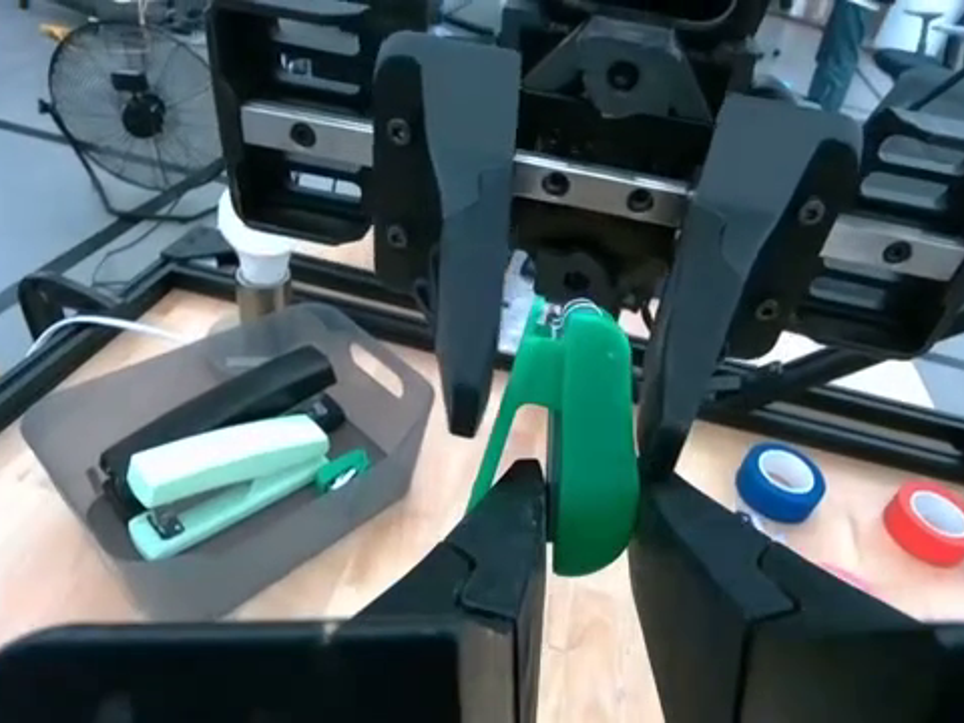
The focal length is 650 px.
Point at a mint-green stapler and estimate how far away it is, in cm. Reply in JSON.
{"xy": [209, 478], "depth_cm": 36.5}
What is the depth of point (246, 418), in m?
0.404
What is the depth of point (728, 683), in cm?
6.4
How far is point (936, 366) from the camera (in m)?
2.315
